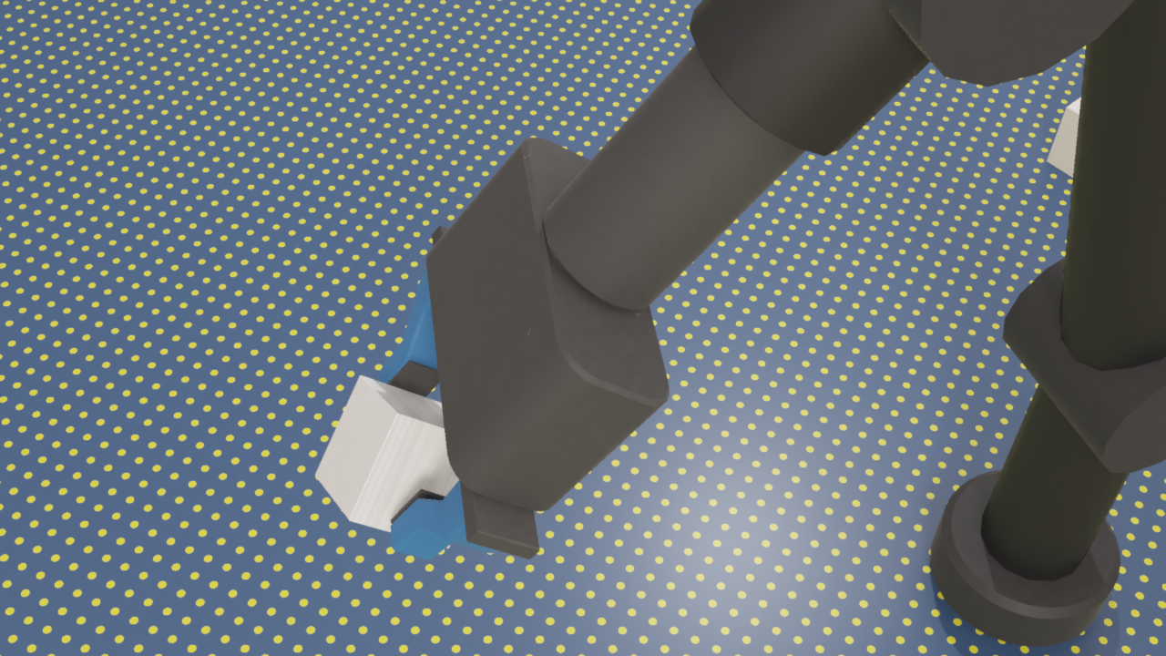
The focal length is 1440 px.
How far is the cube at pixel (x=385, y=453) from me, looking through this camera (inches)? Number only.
17.7
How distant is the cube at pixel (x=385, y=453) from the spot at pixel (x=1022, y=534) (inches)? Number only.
14.6
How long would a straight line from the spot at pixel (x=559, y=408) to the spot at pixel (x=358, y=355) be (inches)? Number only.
18.5
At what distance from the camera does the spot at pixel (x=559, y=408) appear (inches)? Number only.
15.2
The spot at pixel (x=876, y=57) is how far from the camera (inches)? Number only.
13.6
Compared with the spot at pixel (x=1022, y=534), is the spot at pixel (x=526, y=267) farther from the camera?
no
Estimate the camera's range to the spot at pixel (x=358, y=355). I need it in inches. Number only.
33.1
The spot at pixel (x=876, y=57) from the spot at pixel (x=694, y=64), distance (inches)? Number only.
1.9
